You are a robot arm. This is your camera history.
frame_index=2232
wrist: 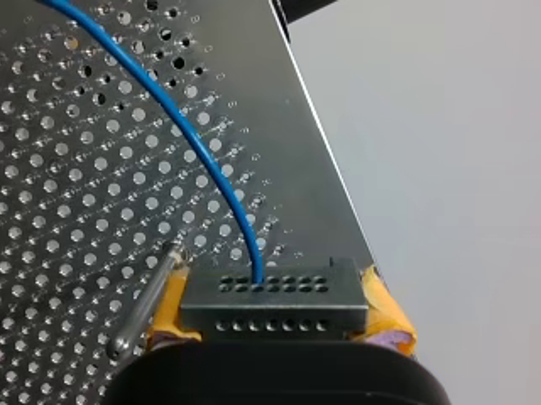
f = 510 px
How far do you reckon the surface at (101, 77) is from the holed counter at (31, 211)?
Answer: Roughly 11.1 cm.
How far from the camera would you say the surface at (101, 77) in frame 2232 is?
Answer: Roughly 35.1 cm.
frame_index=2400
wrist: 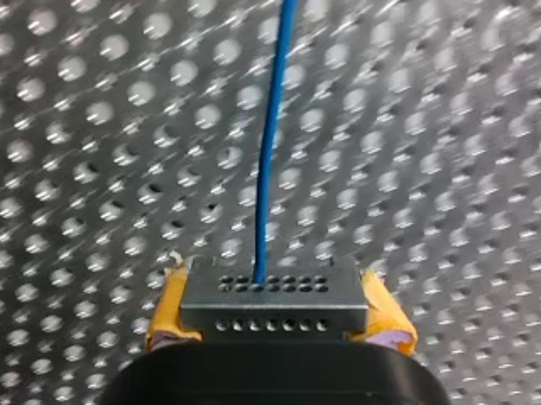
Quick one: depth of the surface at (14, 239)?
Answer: Roughly 23.4 cm.
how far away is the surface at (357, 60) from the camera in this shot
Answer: Roughly 20.9 cm.
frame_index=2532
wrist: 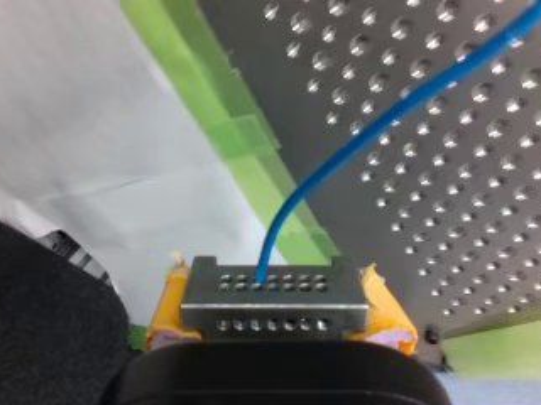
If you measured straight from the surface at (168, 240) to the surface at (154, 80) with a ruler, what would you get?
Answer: Roughly 16.2 cm.
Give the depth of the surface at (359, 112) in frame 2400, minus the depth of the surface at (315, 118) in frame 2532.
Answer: -4.9 cm.
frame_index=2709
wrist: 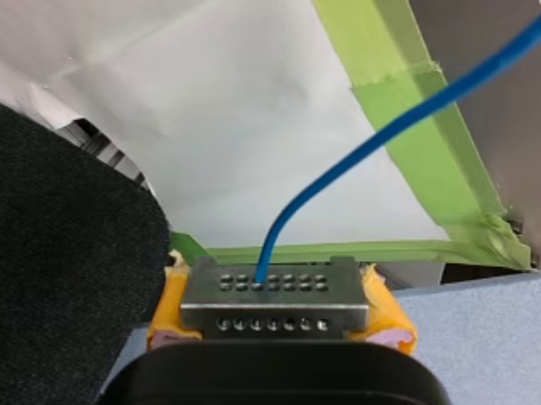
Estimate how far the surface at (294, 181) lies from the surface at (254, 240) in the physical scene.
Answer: Roughly 10.7 cm.
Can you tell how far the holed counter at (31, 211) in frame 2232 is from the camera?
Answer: Roughly 36.8 cm.
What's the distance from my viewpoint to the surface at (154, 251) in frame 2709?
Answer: Roughly 46.5 cm.
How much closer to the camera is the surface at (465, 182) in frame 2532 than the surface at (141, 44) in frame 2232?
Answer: 8.9 cm.
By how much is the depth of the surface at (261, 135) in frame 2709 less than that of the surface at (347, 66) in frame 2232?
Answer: 5.8 cm.
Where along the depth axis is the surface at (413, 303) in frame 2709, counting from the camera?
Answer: Roughly 34.5 cm.
